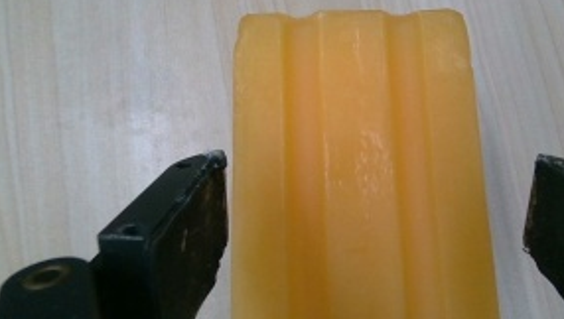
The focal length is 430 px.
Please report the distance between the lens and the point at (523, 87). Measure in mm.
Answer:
about 203 mm
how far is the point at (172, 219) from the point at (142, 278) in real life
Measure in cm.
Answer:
about 1 cm
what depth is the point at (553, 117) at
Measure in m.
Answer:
about 0.20 m
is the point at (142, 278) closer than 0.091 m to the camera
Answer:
yes
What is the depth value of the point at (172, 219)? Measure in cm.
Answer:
about 7 cm
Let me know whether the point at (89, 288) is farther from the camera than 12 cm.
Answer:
no
